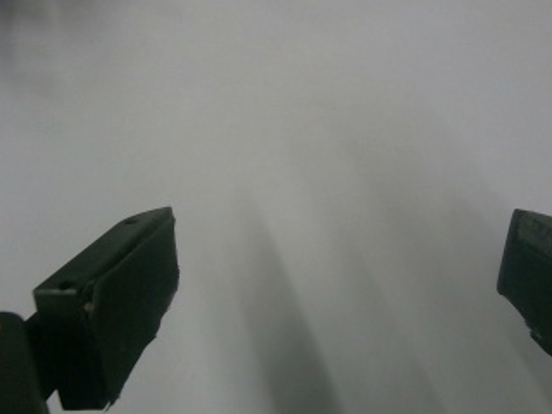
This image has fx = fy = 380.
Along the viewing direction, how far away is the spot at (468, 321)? 135mm
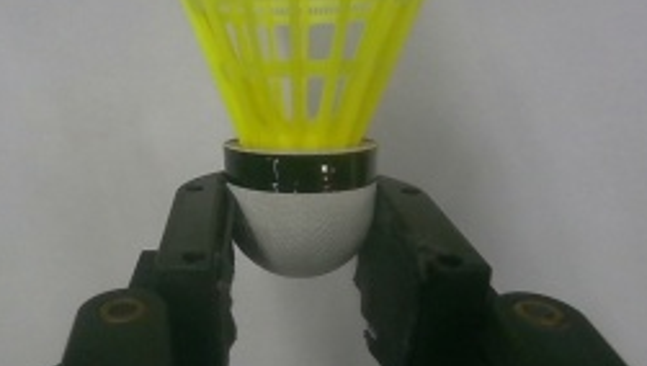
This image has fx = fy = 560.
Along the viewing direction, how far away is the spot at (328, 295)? 201mm
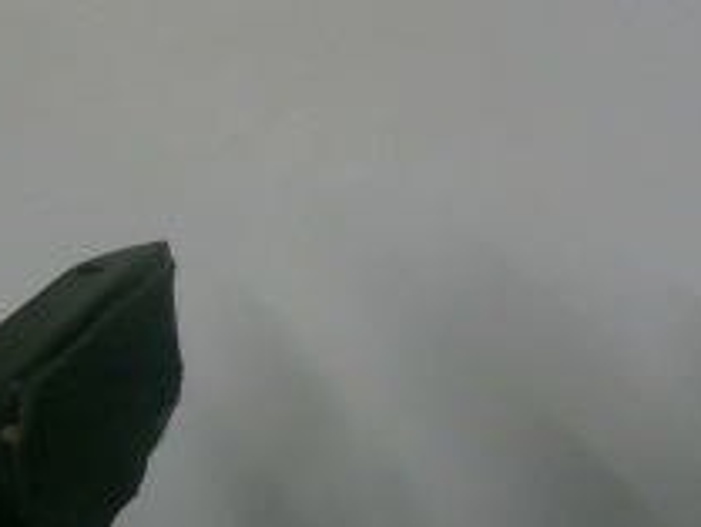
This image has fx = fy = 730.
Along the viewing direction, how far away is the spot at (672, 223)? 158mm
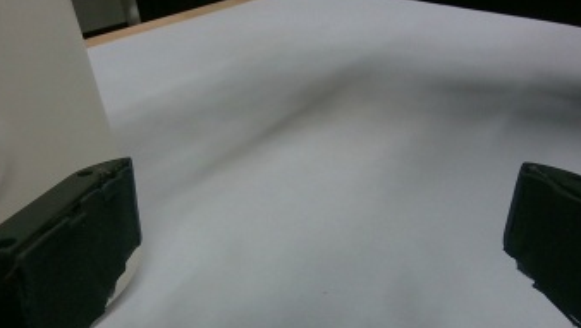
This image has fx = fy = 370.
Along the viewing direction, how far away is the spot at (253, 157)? 263mm
